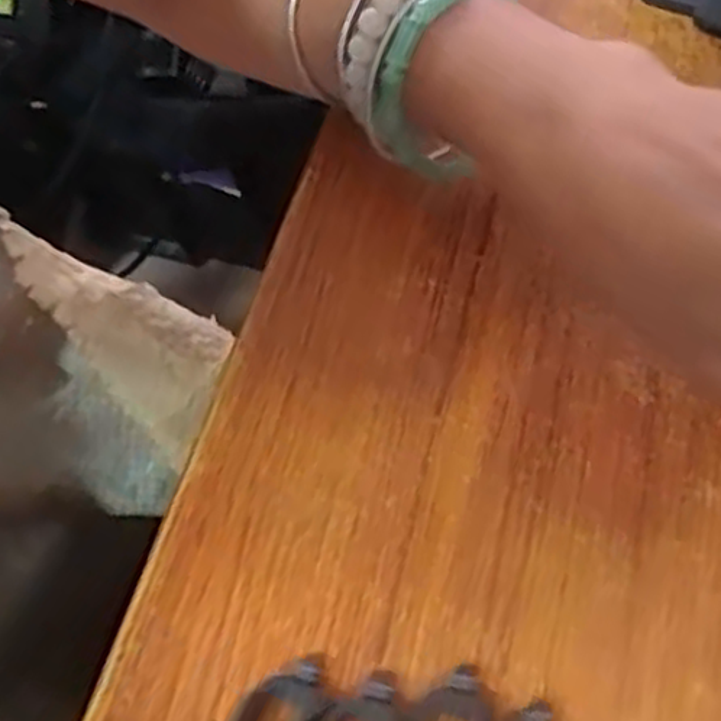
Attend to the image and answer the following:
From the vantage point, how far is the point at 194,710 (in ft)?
0.792

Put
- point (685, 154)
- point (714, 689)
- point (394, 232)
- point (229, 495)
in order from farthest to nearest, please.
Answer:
1. point (394, 232)
2. point (229, 495)
3. point (714, 689)
4. point (685, 154)

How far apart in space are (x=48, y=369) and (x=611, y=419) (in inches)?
10.85

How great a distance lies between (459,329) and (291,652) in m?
0.095

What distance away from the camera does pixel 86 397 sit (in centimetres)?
45.8

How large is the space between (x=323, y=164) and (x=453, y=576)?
13.5 cm

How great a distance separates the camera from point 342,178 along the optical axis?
0.301m

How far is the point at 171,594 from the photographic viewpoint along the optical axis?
0.840ft

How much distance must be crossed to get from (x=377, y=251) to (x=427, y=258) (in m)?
0.016

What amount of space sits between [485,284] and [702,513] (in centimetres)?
8.9

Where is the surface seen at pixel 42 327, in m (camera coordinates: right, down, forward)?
(-0.133, -0.016, 0.432)

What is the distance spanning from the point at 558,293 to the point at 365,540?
0.287ft

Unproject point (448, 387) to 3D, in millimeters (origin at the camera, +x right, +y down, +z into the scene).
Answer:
(25, 7, 269)

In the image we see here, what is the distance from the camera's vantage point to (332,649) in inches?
9.54

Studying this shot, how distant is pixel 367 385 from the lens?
27.0 cm

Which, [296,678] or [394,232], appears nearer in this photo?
[296,678]

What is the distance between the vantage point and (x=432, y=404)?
0.873 feet

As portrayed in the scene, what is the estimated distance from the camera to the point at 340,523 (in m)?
0.256

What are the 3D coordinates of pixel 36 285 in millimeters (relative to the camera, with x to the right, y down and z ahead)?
(-107, -27, 337)

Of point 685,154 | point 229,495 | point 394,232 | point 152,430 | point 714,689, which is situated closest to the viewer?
point 685,154

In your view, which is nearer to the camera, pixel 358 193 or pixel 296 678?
pixel 296 678

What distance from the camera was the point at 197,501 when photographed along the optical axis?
26.7cm

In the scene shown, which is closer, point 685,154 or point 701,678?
point 685,154
